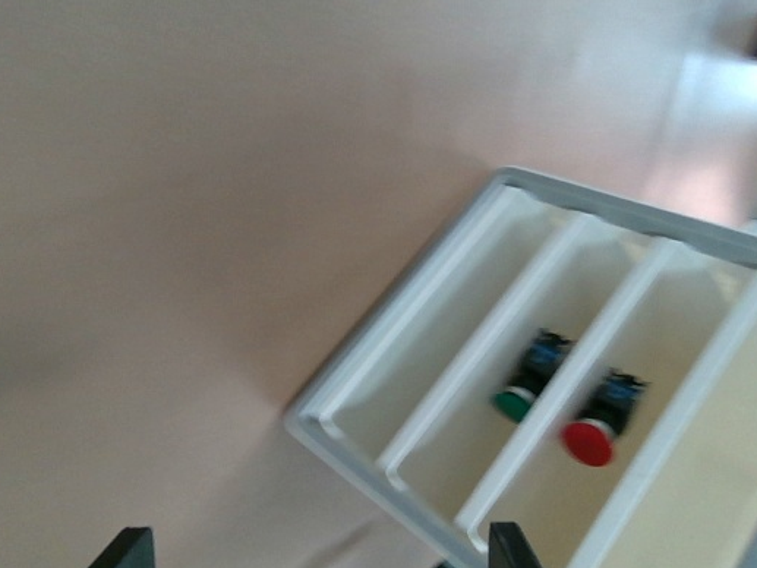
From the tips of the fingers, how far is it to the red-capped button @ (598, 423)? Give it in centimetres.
30
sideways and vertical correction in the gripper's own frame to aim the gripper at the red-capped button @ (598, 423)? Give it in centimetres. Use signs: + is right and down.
[18, 3]
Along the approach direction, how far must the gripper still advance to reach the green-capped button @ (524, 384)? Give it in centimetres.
28
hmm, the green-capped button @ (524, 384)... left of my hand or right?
right
